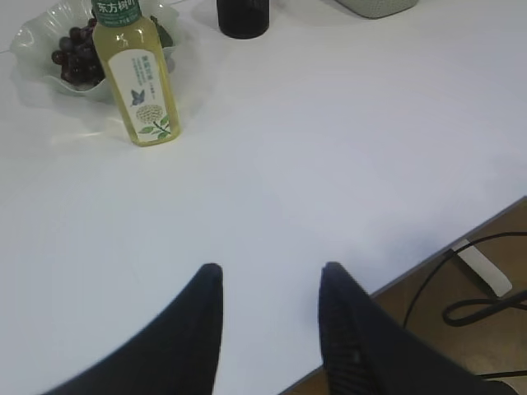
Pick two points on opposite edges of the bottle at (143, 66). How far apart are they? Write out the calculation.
Real span ≈ 5.9 cm
Endpoints: (106, 77), (164, 61)
Span in the image = √((164 − 106)² + (77 − 61)²) = 60 px
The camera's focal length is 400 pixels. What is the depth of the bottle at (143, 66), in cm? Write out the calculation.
Distance = focal length × real span ÷ span in the image = 400 × 5.9 ÷ 60 = 39.3 cm
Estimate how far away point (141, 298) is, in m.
0.366
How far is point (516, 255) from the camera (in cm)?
120.5
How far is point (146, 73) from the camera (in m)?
0.408
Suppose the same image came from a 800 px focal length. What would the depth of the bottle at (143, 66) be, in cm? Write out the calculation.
Distance = focal length × real span ÷ span in the image = 800 × 5.9 ÷ 60 = 78.7 cm
